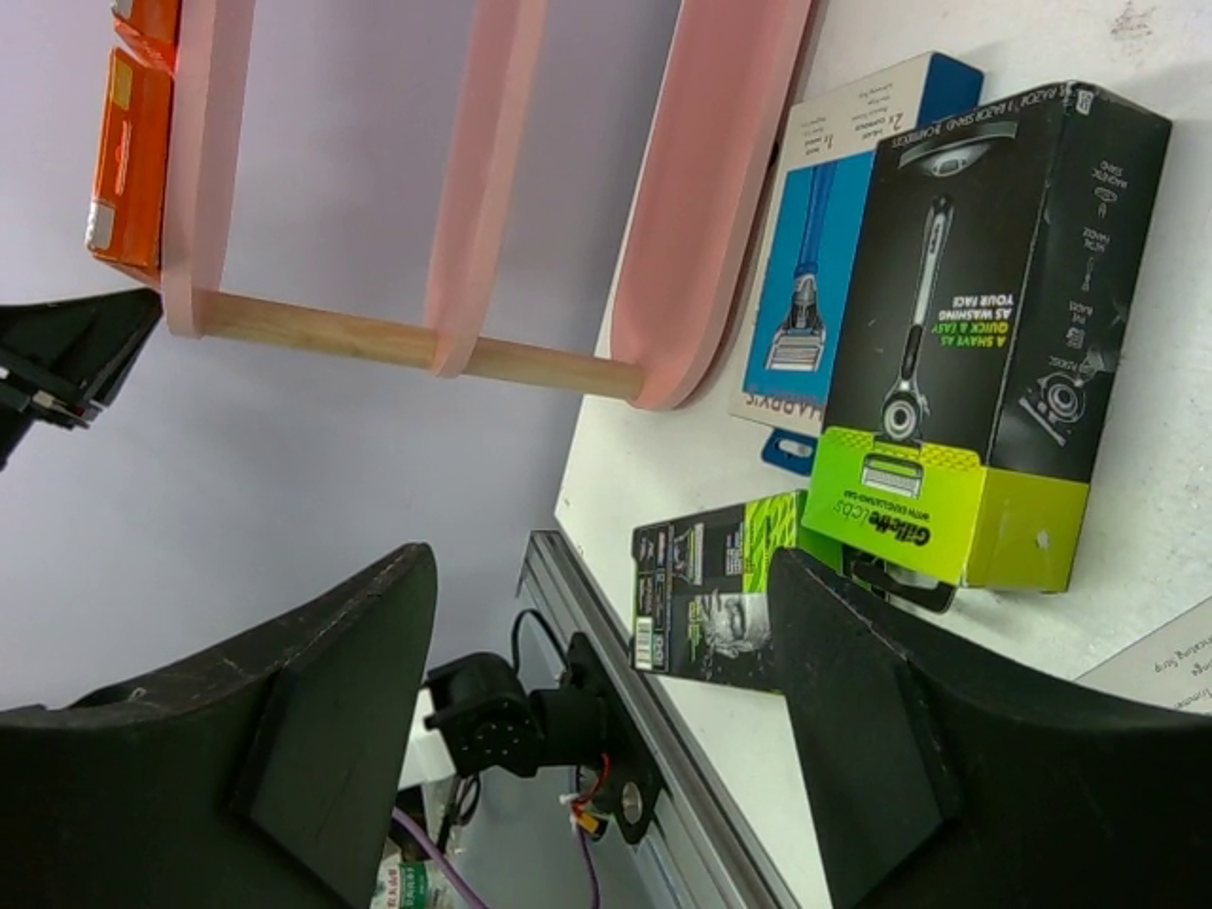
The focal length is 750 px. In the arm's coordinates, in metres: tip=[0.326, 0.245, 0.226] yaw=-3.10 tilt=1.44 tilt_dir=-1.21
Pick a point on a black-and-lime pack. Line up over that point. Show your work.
Black-and-lime pack: pixel (1008, 216)
Spot straight below the gripper: (1180, 605)
Offset right in the picture: about -0.010 m
Offset up in the picture: about 0.141 m
Picture right, in the arm's axes = (cos(yaw), sin(yaw)) = (cos(-3.10), sin(-3.10)) = (-0.999, -0.042)
Picture up, in the arm's axes = (-sin(yaw), cos(yaw)) = (0.042, -0.999)
Move = offset right * picture right + offset up * picture up = -0.010 * (-0.999, -0.042) + 0.141 * (0.042, -0.999) = (0.016, -0.140) m
Goal = tip + move = (0.326, 0.245) + (0.016, -0.140) = (0.342, 0.105) m
Length of the move = sqrt(0.016^2 + (-0.140)^2) = 0.141 m
Already lined up (within 0.02 m)? 0.141 >= 0.02, so no
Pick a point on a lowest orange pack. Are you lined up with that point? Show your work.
Lowest orange pack: pixel (133, 161)
Spot straight below the gripper: (1180, 605)
Offset right in the picture: about -0.227 m
Offset up in the picture: about 0.229 m
Picture right, in the arm's axes = (cos(yaw), sin(yaw)) = (cos(-3.10), sin(-3.10)) = (-0.999, -0.042)
Picture up, in the arm's axes = (-sin(yaw), cos(yaw)) = (0.042, -0.999)
Move = offset right * picture right + offset up * picture up = -0.227 * (-0.999, -0.042) + 0.229 * (0.042, -0.999) = (0.236, -0.219) m
Goal = tip + move = (0.326, 0.245) + (0.236, -0.219) = (0.562, 0.026) m
Length of the move = sqrt(0.236^2 + (-0.219)^2) = 0.322 m
Lined up (within 0.02 m)? 0.322 >= 0.02, so no
